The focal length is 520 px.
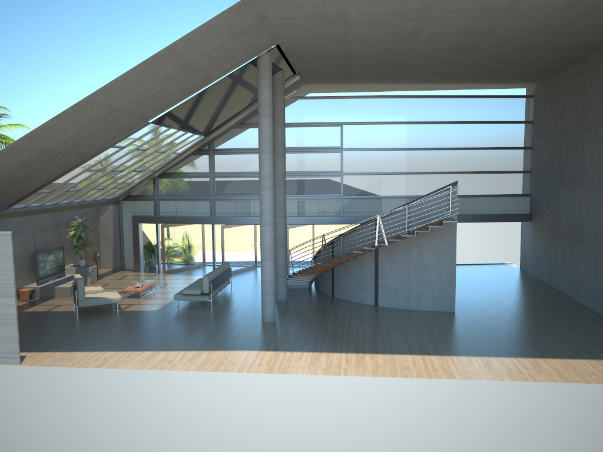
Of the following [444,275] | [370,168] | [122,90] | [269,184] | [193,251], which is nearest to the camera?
[122,90]

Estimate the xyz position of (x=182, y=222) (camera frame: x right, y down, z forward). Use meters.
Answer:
(-4.60, -0.13, 20.26)

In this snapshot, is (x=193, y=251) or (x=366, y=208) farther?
(x=193, y=251)

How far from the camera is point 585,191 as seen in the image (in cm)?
1512

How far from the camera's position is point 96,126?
39.0 feet

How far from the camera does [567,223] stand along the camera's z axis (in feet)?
53.7

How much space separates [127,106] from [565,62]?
12.7 meters

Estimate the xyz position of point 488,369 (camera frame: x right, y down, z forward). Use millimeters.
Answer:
(3677, 2820, 10269)

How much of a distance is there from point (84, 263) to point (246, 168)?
6879mm

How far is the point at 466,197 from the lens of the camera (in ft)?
65.0

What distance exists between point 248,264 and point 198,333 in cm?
852

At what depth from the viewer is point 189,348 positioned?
38.3 feet

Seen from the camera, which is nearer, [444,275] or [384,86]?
[444,275]

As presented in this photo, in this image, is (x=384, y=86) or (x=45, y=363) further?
(x=384, y=86)

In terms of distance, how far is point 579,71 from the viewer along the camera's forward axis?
15490 millimetres

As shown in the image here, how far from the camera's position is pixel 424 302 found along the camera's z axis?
14634 millimetres

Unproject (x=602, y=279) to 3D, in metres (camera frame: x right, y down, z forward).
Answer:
(8.10, 1.43, 14.04)

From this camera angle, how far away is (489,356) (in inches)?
433

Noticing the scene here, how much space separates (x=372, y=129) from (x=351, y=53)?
215 inches

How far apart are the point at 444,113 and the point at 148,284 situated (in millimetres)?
12295

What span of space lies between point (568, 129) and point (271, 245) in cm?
1017

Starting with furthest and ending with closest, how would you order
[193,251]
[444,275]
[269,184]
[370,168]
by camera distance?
[193,251] > [370,168] > [444,275] > [269,184]

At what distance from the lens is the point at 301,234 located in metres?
20.4
